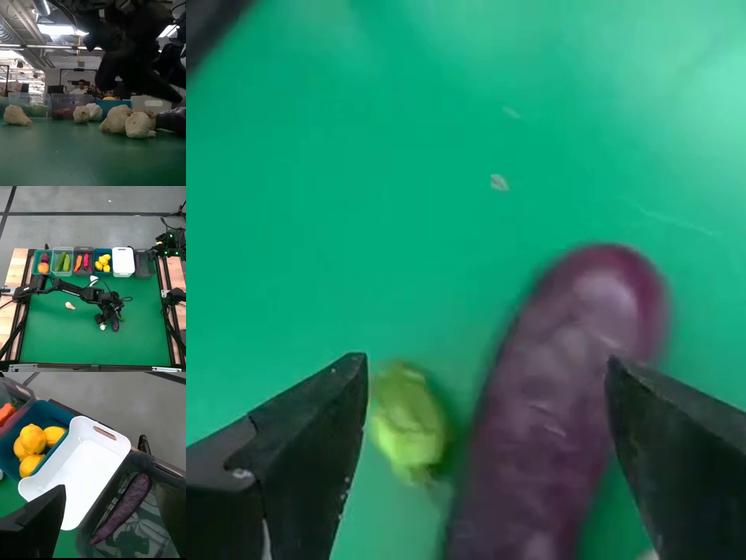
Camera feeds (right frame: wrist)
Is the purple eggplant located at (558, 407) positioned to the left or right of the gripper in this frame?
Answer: Right!
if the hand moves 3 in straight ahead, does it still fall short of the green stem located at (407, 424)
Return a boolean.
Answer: false
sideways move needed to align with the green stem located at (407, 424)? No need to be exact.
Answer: Estimate: 2 cm to the left.
